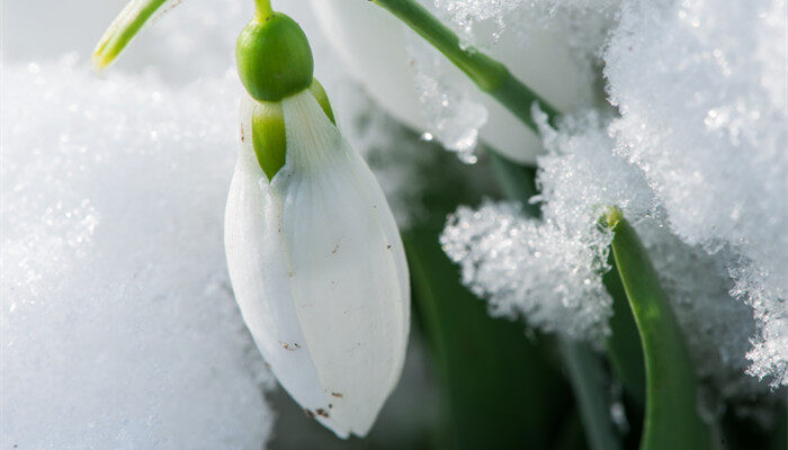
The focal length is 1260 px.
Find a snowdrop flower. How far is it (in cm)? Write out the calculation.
Pixel: (313, 239)
Endpoints: (259, 6), (357, 434)
Span in pixels = √((357 − 259)² + (434 − 6)²) = 439 px
True span ≈ 2.7 cm
Distance from the camera = focal length × true span / span in pixels = 1260 × 2.7 / 439 = 7.7 cm
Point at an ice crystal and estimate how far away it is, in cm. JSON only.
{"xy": [445, 102], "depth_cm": 8.6}
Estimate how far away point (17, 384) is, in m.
0.082
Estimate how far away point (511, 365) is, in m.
0.106
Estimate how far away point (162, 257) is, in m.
0.089
